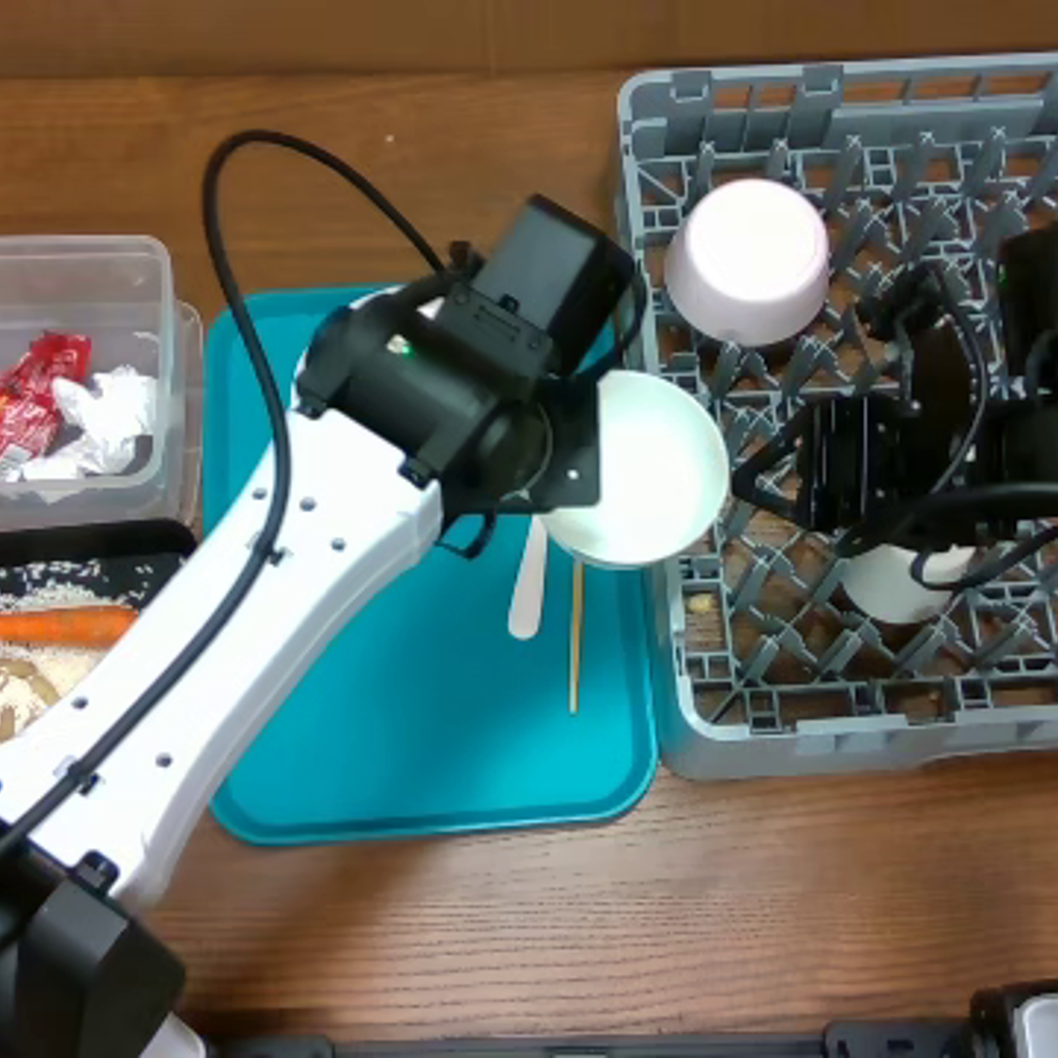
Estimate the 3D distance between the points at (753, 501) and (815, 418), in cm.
6.6
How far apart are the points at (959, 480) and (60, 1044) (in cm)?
44.4
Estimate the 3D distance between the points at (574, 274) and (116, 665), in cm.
23.7
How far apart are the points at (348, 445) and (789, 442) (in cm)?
28.6
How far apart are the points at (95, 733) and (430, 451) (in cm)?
14.7
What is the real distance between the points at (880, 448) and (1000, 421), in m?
0.06
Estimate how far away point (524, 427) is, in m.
0.51
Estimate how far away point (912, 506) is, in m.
0.65
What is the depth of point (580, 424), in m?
0.66
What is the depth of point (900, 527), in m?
0.65
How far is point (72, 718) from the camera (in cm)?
42.8
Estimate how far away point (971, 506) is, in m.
0.63
